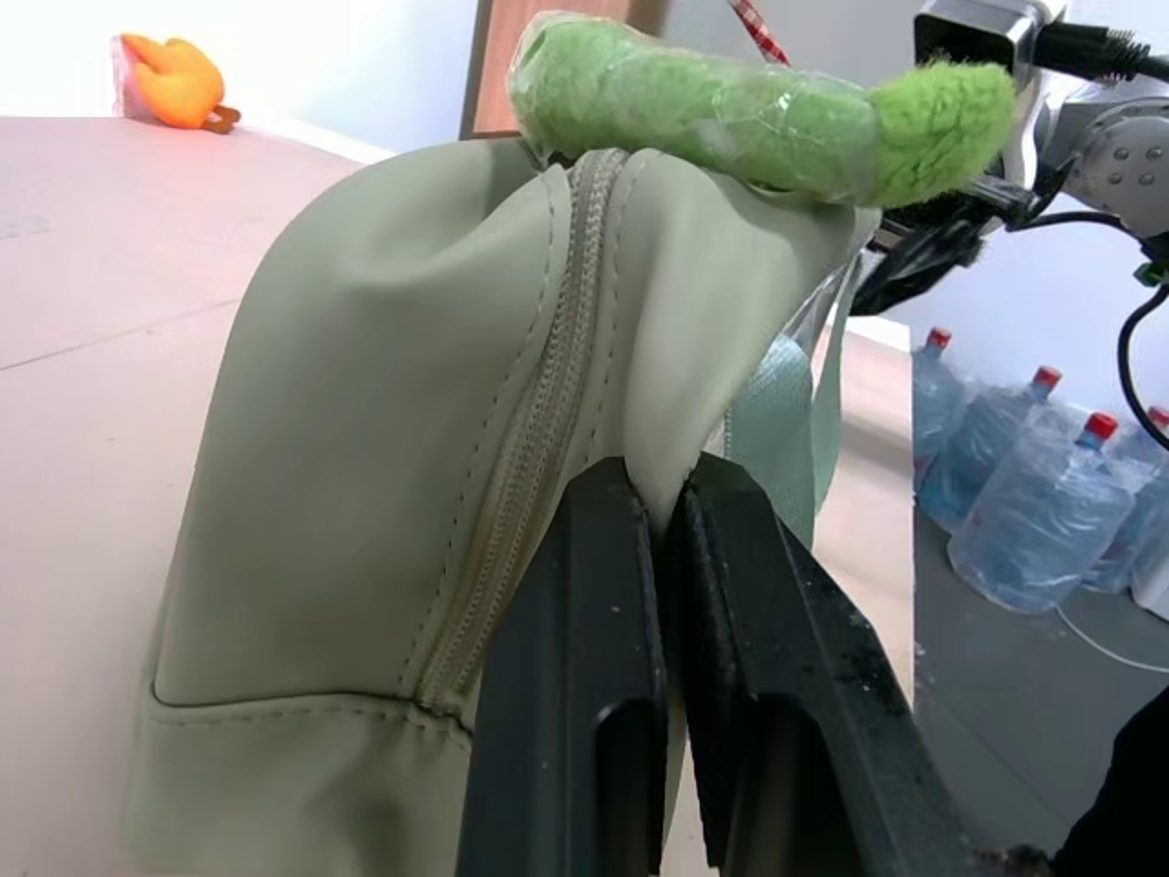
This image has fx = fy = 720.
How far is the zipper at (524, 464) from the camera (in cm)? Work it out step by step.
Physical size ≈ 8.5 cm
Edge pixels: (453, 708), (616, 151)
Size in the image = √((616 − 453)² + (708 − 151)²) = 580 px
Distance from the camera = focal length × physical size ÷ size in the image = 720 × 8.5 ÷ 580 = 10.6 cm
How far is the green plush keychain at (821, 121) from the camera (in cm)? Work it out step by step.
Physical size ≈ 7.7 cm
Edge pixels: (511, 84), (1002, 144)
Size in the image = √((1002 − 511)² + (144 − 84)²) = 495 px
Distance from the camera = focal length × physical size ÷ size in the image = 720 × 7.7 ÷ 495 = 11.2 cm
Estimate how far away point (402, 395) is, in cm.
10.0
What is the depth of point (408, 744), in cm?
10.9
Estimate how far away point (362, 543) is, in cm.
10.4
